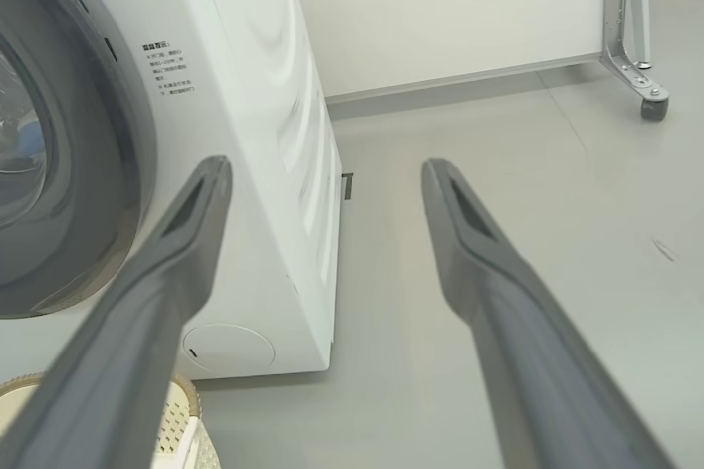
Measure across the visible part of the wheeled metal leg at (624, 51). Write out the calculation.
Real size ≈ 24.9 cm
Edge pixels: (604, 1), (652, 121)
Size in the image = √((652 - 604)² + (121 - 1)²) = 129 px
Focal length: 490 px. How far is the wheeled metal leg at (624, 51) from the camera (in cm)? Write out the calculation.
Distance = focal length · real size / size in the image = 490 · 24.9 / 129 = 94.6 cm
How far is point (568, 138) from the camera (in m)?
0.924
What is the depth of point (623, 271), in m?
0.654
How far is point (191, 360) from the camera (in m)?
0.597
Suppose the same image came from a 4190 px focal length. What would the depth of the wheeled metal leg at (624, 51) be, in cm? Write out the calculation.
Distance = focal length · real size / size in the image = 4190 · 24.9 / 129 = 808.8 cm
